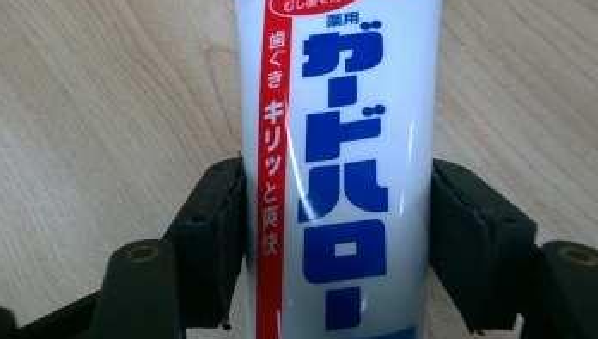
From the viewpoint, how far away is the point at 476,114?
0.357ft

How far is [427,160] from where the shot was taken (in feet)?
0.252

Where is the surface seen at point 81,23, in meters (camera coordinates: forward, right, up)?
(0.119, -0.070, 0.047)

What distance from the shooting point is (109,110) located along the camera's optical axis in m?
0.117

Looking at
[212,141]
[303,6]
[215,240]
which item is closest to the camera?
[215,240]

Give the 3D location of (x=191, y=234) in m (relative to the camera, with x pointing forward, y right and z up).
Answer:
(0.066, -0.019, -0.011)

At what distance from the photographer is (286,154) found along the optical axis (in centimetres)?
7.6

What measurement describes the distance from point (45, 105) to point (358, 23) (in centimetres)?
10.0

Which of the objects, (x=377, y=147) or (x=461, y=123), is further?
(x=461, y=123)

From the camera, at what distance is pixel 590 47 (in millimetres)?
107

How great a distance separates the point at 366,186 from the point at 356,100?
2.0 cm

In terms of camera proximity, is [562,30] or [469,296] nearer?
[469,296]

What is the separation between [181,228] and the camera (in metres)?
0.066

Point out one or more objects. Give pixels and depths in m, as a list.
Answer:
- white toothpaste tube [342, 154]: 0.079 m

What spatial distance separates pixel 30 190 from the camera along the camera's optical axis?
4.62 inches

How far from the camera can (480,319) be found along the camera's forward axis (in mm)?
69

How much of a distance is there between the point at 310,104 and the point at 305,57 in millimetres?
14

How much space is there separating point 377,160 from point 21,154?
0.111 metres
